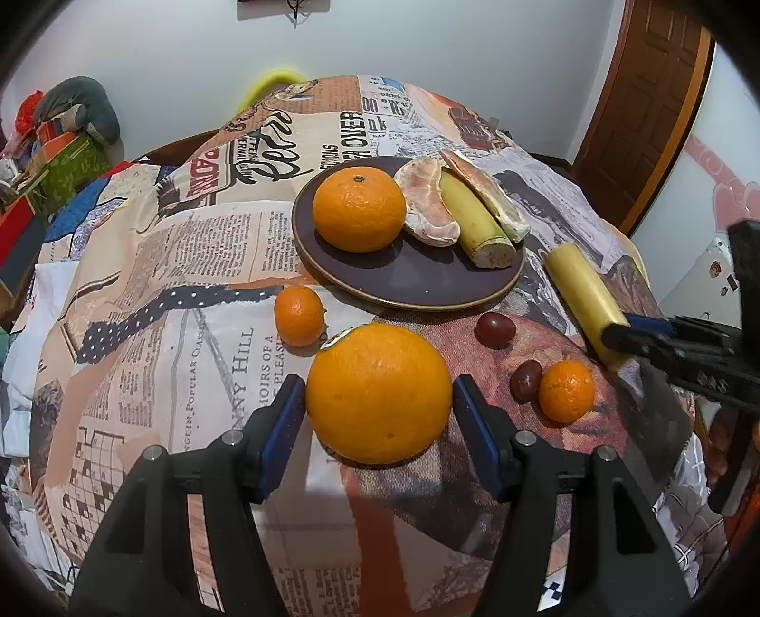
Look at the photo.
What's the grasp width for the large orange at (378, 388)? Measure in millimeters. 57 millimeters.
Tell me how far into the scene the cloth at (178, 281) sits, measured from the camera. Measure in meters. 0.170 meters.
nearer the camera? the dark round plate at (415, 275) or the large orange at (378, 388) The large orange.
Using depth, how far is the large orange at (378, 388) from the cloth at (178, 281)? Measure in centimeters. 16.6 centimeters.
